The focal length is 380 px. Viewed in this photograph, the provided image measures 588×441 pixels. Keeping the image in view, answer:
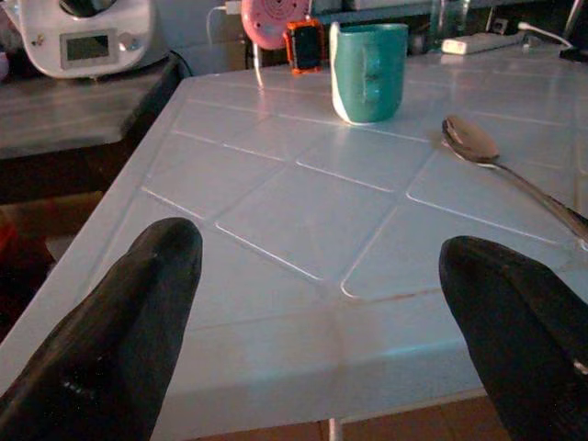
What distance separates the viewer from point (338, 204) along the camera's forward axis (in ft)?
0.87

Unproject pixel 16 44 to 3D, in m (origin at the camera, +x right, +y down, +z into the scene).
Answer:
(-0.717, -0.448, 0.948)

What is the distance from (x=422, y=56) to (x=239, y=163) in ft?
1.73

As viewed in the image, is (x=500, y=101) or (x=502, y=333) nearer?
(x=502, y=333)

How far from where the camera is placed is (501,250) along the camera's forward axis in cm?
8.5

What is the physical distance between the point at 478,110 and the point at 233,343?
1.247ft

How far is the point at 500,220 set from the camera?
0.762 feet

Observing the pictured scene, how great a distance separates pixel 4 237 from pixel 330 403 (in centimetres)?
125.2

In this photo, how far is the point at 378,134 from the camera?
1.230 feet

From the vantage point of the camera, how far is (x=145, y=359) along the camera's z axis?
68 millimetres

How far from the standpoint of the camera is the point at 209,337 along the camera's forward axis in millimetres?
172

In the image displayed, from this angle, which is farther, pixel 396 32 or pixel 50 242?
pixel 50 242

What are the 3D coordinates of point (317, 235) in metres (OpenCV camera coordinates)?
(0.013, 0.010, 0.235)

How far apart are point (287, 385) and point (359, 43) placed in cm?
31.0

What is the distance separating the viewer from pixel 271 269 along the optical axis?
0.690 feet

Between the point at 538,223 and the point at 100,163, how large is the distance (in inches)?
20.62

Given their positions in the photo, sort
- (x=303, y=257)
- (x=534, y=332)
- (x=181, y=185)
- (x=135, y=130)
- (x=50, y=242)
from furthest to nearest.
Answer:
(x=50, y=242), (x=135, y=130), (x=181, y=185), (x=303, y=257), (x=534, y=332)

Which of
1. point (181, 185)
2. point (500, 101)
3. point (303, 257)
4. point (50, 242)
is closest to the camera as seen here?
point (303, 257)

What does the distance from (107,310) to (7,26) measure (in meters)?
1.22

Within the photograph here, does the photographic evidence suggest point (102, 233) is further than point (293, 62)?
No

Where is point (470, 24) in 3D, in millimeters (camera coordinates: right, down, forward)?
(363, -408, 771)

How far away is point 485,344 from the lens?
80 mm

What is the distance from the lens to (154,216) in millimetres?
276
